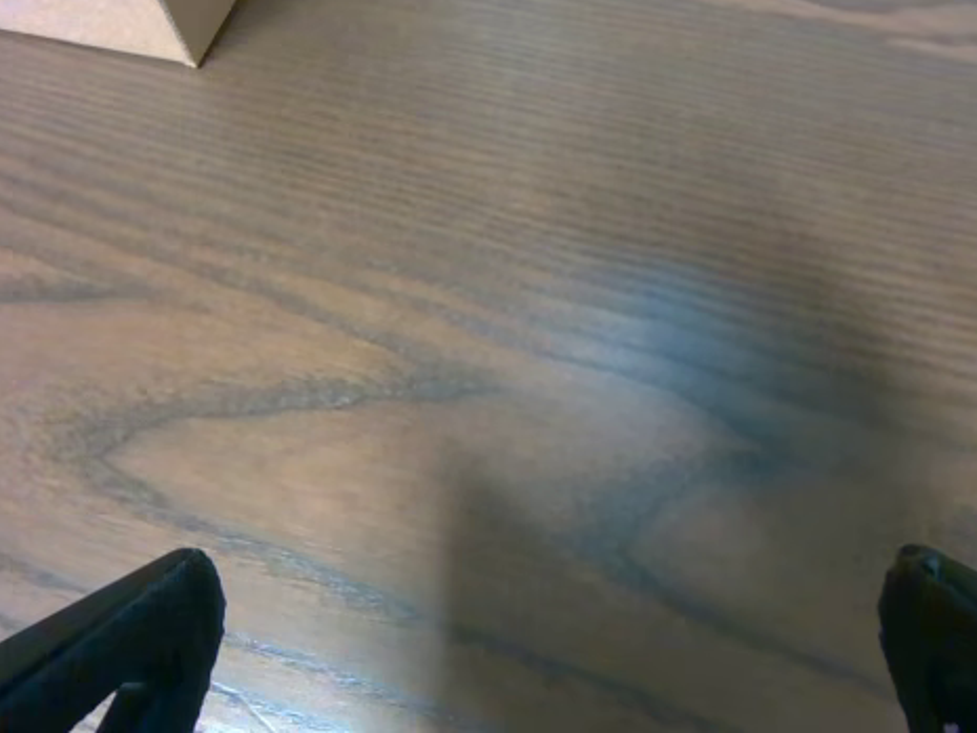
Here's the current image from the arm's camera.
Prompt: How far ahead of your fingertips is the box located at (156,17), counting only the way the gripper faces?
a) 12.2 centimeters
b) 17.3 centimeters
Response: b) 17.3 centimeters

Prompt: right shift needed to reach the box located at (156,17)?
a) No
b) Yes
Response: a) No

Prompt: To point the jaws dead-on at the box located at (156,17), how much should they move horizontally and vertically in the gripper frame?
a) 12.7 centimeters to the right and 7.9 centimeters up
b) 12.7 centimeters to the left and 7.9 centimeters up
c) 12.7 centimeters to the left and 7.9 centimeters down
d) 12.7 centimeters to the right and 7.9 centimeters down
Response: b) 12.7 centimeters to the left and 7.9 centimeters up

